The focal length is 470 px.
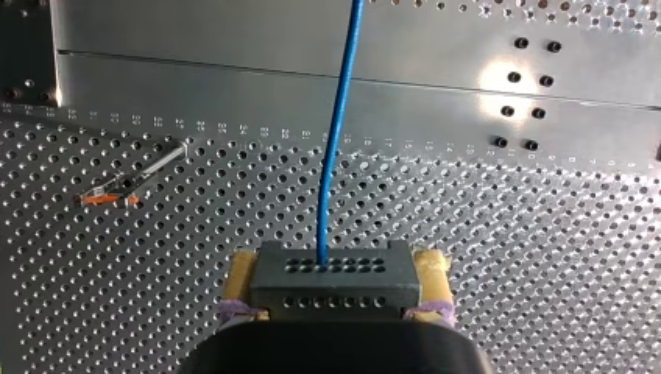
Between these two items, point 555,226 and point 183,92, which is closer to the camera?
point 183,92

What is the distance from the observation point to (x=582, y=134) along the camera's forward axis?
1.482 ft

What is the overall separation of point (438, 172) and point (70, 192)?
36.3 cm

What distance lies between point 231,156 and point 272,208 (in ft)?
0.214

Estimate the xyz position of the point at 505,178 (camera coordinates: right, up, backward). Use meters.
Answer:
(0.173, 0.022, -0.468)

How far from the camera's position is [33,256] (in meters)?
0.485

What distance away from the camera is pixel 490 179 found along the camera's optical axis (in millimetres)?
465

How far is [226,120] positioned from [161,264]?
0.169 metres

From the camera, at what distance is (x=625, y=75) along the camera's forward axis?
43.5 centimetres

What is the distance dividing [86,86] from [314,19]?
21.8 cm

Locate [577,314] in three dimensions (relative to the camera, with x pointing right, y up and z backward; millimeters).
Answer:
(266, -124, -513)

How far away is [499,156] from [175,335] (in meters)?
0.390

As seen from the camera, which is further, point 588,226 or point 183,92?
point 588,226

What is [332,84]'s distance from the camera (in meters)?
0.435

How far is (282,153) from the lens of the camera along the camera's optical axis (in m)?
0.455

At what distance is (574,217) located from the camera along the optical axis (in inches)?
18.84

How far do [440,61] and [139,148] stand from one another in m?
0.295

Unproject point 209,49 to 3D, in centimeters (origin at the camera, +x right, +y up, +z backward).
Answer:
(-11.1, 13.6, -42.5)

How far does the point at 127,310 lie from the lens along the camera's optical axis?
50.6 centimetres

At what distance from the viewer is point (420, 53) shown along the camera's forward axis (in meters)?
0.428
